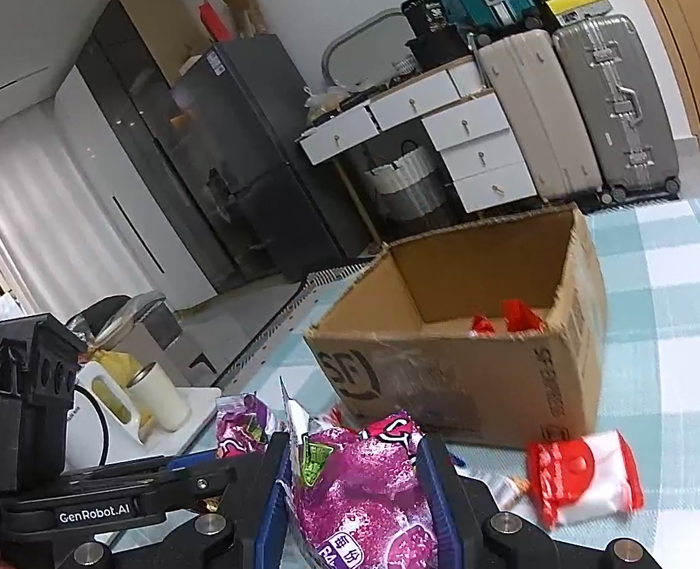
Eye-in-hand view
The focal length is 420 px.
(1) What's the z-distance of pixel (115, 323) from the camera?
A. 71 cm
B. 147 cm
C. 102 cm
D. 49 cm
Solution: B
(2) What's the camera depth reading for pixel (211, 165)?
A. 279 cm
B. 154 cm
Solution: A
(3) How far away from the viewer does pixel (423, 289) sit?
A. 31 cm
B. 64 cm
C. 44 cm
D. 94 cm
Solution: C
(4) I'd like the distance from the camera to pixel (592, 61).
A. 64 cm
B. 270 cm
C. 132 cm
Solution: C
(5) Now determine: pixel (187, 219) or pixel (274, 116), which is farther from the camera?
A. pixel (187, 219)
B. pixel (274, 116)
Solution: A
